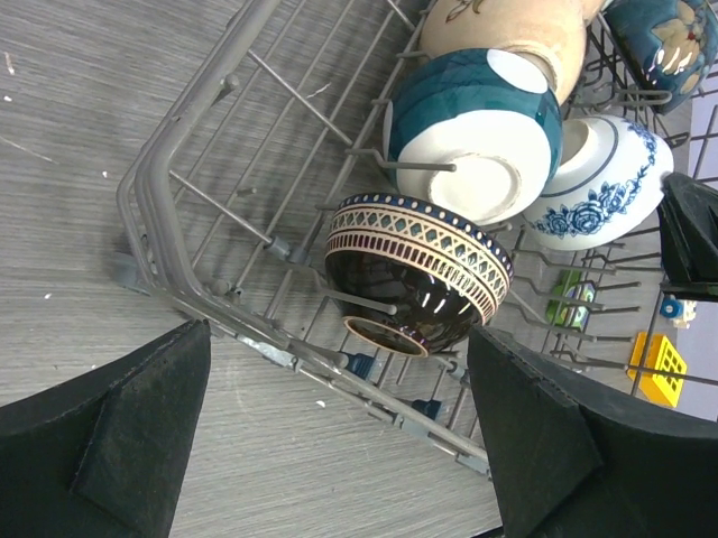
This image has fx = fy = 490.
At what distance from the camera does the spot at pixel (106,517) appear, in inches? 3.3 in
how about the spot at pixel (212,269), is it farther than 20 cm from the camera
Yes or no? yes
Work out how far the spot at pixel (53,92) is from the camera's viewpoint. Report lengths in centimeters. 25.0 cm
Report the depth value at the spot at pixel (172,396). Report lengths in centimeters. 11.3 cm
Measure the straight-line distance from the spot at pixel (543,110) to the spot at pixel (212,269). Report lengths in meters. 0.219 m
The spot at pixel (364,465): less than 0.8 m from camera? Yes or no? yes
